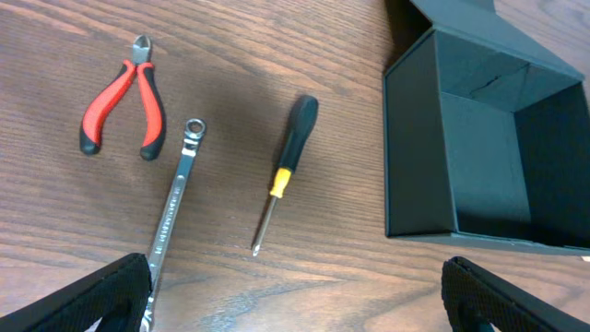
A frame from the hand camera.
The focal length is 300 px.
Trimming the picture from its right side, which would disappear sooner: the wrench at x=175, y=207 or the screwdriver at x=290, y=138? the screwdriver
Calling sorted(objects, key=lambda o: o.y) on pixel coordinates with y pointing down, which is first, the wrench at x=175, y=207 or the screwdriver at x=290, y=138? the screwdriver
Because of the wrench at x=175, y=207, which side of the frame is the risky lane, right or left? left
